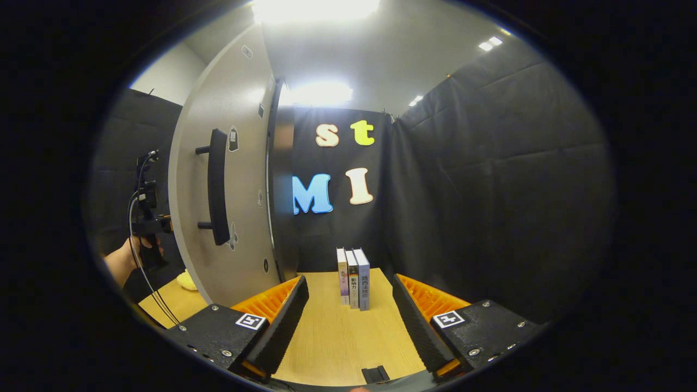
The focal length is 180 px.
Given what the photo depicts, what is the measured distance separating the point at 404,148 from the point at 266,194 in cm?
109.9

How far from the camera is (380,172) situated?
1314mm

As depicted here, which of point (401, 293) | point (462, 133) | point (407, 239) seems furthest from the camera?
point (407, 239)

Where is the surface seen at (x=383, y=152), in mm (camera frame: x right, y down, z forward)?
(277, -437, 1354)

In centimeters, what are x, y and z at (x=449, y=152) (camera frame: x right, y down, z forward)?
(51.8, -28.2, 76.8)

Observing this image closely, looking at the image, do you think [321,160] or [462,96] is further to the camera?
[321,160]

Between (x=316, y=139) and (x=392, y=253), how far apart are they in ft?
3.69

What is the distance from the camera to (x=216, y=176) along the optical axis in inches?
5.83

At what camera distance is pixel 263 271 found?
0.37 m

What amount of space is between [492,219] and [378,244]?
2.717ft

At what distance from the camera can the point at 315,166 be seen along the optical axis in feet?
4.00

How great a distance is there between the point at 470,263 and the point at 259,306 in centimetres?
85.4

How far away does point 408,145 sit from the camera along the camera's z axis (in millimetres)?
1188

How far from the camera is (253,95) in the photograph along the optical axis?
11.76 inches

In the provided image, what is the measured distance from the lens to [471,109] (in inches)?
21.87

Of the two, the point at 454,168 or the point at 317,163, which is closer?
the point at 454,168

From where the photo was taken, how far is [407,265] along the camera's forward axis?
103.1 cm

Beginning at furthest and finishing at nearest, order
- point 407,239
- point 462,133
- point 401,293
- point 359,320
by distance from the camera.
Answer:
point 407,239 > point 462,133 > point 359,320 > point 401,293

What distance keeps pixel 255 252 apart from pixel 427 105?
48.13 inches

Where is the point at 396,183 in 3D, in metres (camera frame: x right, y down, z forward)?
(0.341, -0.134, 1.224)

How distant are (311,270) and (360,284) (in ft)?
2.35

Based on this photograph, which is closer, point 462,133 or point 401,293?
point 401,293

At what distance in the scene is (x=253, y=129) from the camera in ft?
1.14
